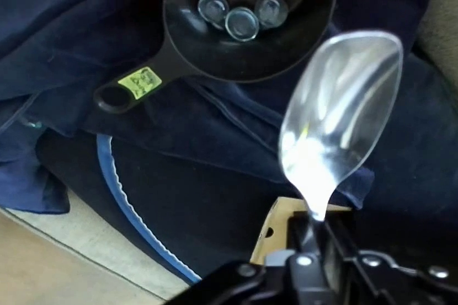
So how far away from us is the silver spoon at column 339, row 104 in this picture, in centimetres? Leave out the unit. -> 15
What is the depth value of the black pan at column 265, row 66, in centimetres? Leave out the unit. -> 24
